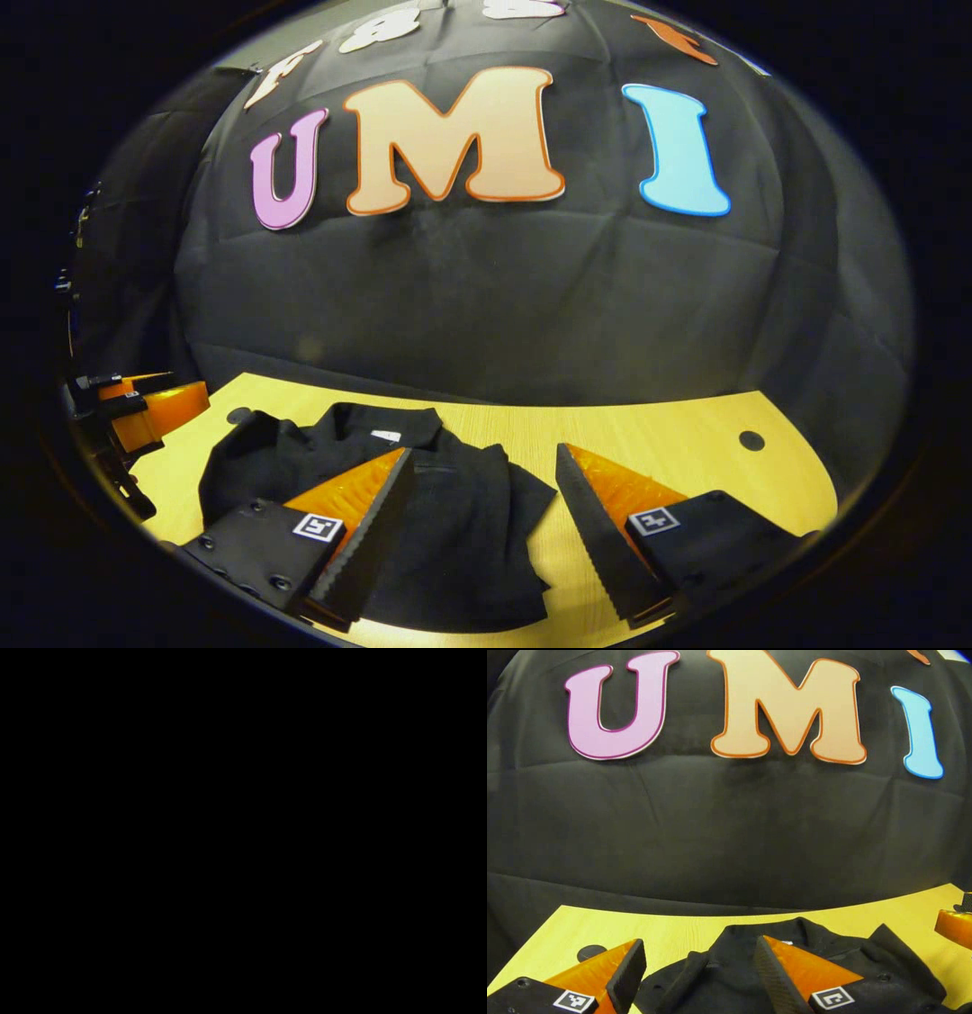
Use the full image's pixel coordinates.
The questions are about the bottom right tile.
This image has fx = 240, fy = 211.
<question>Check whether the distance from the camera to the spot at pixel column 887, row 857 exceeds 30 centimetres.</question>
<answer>yes</answer>
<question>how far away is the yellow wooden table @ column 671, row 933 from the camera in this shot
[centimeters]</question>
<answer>It's about 32.5 centimetres away.</answer>
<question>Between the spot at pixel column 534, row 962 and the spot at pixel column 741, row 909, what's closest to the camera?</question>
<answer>The spot at pixel column 534, row 962 is closer.</answer>
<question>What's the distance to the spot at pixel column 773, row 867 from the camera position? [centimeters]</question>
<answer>About 44.2 centimetres from the camera.</answer>
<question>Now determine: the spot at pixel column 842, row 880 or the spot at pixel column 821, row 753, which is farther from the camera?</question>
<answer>The spot at pixel column 842, row 880 lies farther out.</answer>
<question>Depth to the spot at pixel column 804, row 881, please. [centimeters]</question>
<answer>Approximately 45.7 centimetres.</answer>
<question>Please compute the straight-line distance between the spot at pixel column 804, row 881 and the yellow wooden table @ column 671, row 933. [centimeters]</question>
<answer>Close to 28.6 centimetres.</answer>
